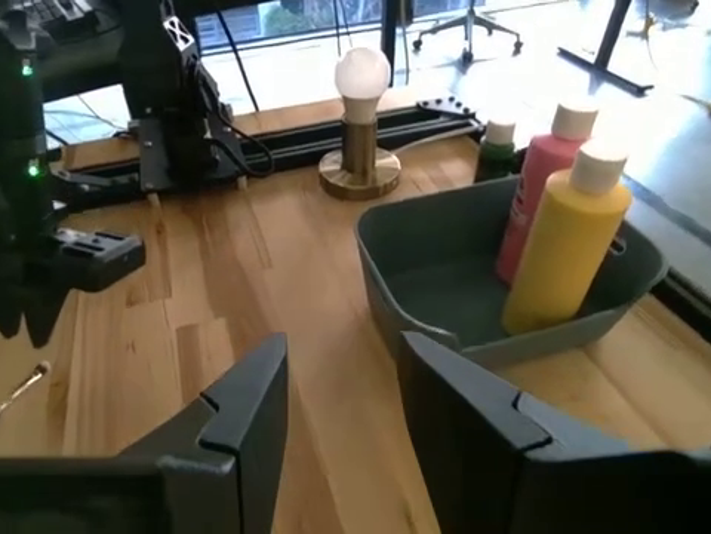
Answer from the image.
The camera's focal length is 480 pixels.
the yellow bottle seen at x=584, y=200 distance along gripper axis	19.1 centimeters
the yellow bottle seen at x=584, y=200 L-R distance from jaws	15.9 centimeters to the right
